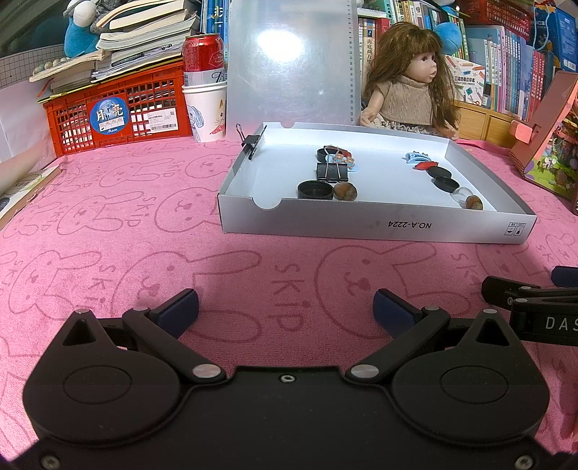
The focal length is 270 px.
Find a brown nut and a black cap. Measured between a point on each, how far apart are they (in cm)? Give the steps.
Brown nut: pixel (345, 191), depth ≈ 24.3 cm
Black cap: pixel (315, 189), depth ≈ 25.3 cm
Offset in the image plane ≈ 2.7 cm
Depth offset = 25.3 − 24.3 = 1.0 cm
Distance = √(offset in the image plane² + depth offset²) = √(2.7² + 1.0²) = 2.9 cm
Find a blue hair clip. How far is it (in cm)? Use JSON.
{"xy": [417, 157], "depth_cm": 33.7}
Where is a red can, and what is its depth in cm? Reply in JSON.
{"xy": [202, 54], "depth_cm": 32.7}
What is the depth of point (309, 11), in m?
0.354
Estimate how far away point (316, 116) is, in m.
0.412
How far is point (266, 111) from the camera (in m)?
0.408
